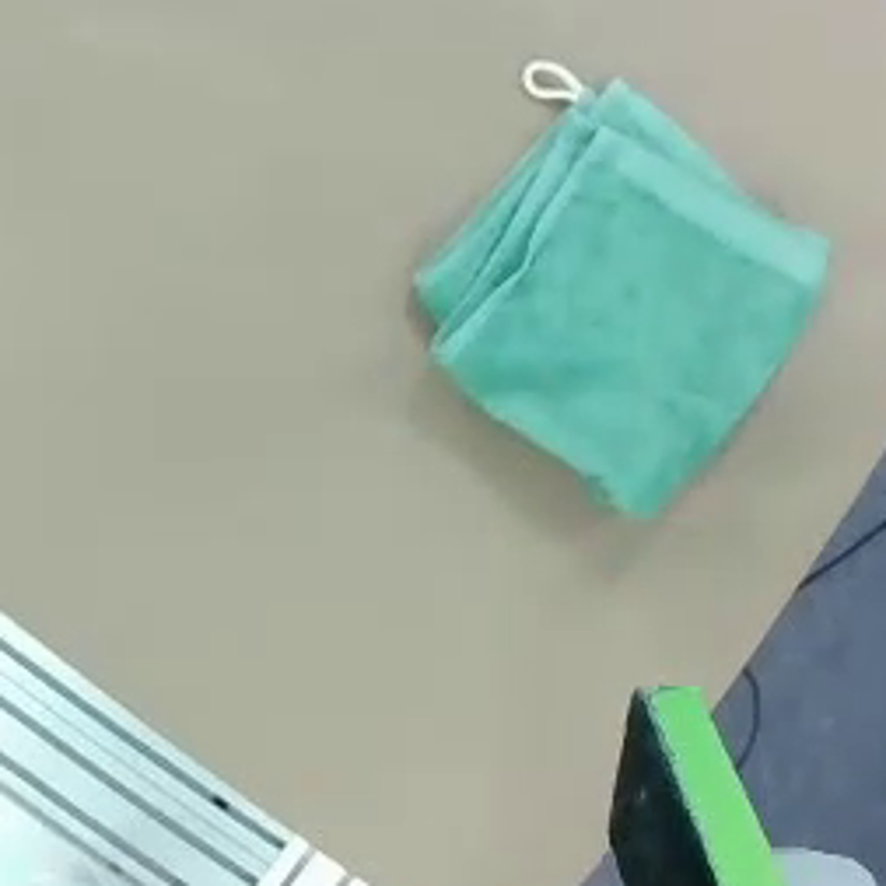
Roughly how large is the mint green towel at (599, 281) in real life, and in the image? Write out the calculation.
True size ≈ 17.5 cm
Edge pixels: (491, 197), (754, 402)
Size in pixels = √((754 − 491)² + (402 − 197)²) = 333 px
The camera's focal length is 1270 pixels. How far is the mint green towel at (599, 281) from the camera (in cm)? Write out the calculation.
Distance = focal length × true size ÷ size in pixels = 1270 × 17.5 ÷ 333 = 66.7 cm
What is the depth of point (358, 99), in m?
0.675
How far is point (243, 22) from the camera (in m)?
0.679
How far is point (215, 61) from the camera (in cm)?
67.6
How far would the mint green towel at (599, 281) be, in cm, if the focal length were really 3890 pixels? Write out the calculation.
Distance = focal length × true size ÷ size in pixels = 3890 × 17.5 ÷ 333 = 204.4 cm
